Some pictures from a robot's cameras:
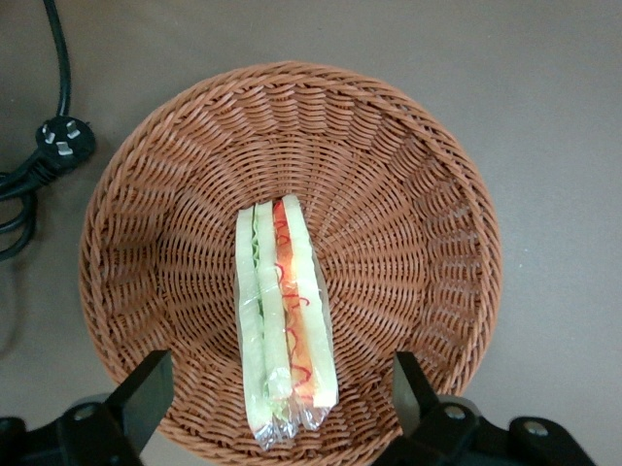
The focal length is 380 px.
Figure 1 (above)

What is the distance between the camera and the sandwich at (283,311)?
8.8 inches.
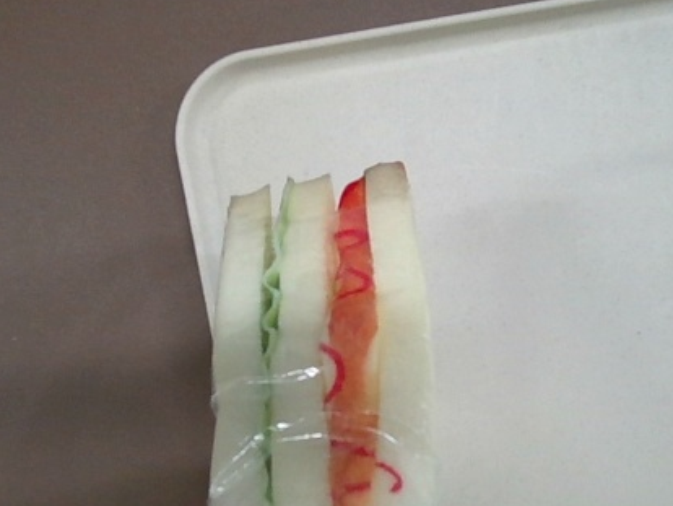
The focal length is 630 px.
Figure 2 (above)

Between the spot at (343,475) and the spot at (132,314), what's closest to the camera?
The spot at (343,475).
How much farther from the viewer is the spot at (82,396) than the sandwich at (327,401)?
6.0 inches.
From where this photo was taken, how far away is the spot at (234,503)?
4.5 inches.
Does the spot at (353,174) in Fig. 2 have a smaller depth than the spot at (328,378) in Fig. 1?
No.
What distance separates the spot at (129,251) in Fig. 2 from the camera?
10.6 inches.
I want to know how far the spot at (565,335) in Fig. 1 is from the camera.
12.9 inches.
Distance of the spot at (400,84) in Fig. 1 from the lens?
11.8 inches.
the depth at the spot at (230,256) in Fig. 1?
11.7 inches.
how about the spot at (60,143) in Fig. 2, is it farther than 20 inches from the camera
No.
